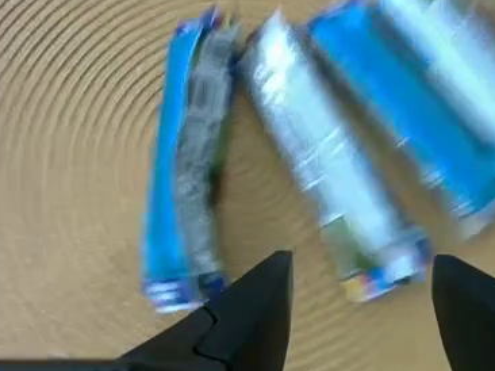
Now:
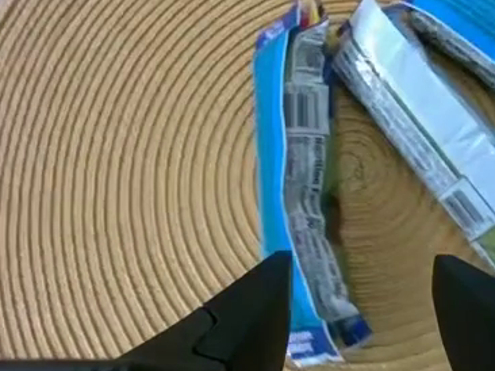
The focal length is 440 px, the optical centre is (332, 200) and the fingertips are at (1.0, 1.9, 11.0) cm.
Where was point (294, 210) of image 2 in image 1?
[180, 176]
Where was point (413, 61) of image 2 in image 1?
[302, 74]
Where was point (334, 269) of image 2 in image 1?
[206, 232]
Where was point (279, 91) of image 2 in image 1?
[184, 75]
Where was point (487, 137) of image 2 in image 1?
[348, 144]
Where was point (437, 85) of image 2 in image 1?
[318, 98]
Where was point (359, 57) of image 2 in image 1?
[259, 62]
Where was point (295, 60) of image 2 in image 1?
[203, 52]
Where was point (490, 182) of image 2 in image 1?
[344, 180]
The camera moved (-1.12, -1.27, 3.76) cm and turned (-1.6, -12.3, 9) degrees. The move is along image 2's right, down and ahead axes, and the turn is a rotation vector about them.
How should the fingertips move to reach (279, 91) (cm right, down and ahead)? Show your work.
In image 1: (184, 75)
Lens distortion: small, but the parallax is too slight for a reliable depth
Estimated depth ≈ 16.5 cm
Right of the camera = (x - centre x) · depth / focal length = (279 - 332) · 16.5 / 440 = -2.0 cm
Down from the camera = (y - centre y) · depth / focal length = (91 - 200) · 16.5 / 440 = -4.1 cm
Offset = (right, down, depth) - fingertips = (-2.0, -4.1, 16.5) - (1.0, 1.9, 11.0) = (-3.0, -6.0, 5.5) cm
Between the fingers? no
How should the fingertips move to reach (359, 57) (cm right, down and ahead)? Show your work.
In image 1: (259, 62)
Lens distortion: small
Without the rotation = (259, 62) rotated by (1.6, 12.3, -9) degrees = (332, 57)
Parallax in x = 332 - 359 = -27 px
Pixels from centre = 332 - 332 = 0 px
Depth = (focal length · move right - pixels from centre · move ahead) / parallax = (440 · (-1.12) - 0 · 3.76) / (-27) = (-492.8 - 0) / (-27) = -492.8 / (-27) = 18.3 cm
Right of the camera = (x - centre x) · depth / focal length = (359 - 332) · 18.3 / 440 = 1.1 cm
Down from the camera = (y - centre y) · depth / focal length = (57 - 200) · 18.3 / 440 = -5.9 cm
Offset = (right, down, depth) - fingertips = (1.1, -5.9, 18.3) - (1.0, 1.9, 11.0) = (0.1, -7.8, 7.3) cm
Between the fingers? no
